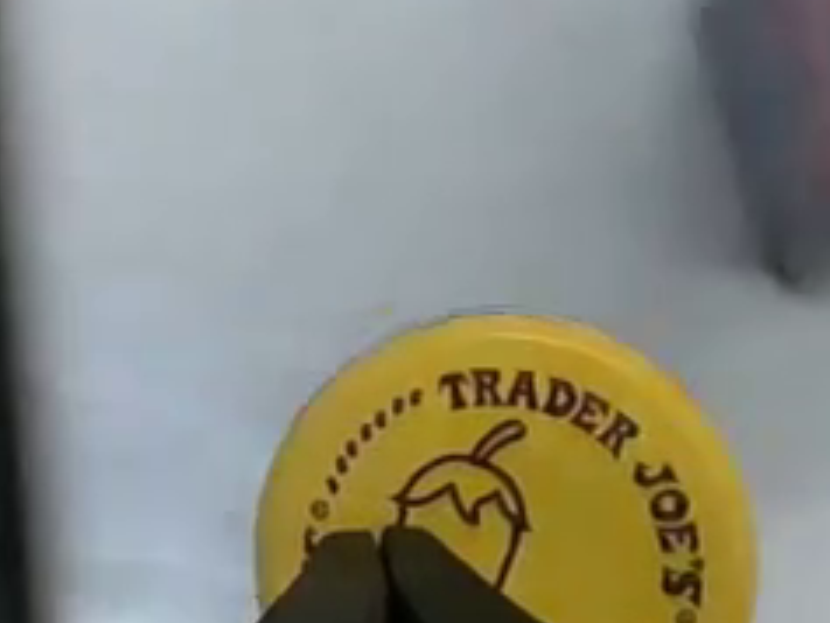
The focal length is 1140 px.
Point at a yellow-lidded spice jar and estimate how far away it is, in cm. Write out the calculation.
Position in the image: (509, 526)
Edge pixels: (289, 428), (755, 559)
Span in pixels = sqrt((755 - 289)**2 + (559 - 428)**2) = 484 px
Real span ~ 4.7 cm
Depth = focal length * real span / span in pixels = 1140 * 4.7 / 484 = 11.1 cm
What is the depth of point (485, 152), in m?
0.21
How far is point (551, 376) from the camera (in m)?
0.11
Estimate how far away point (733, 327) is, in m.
0.20
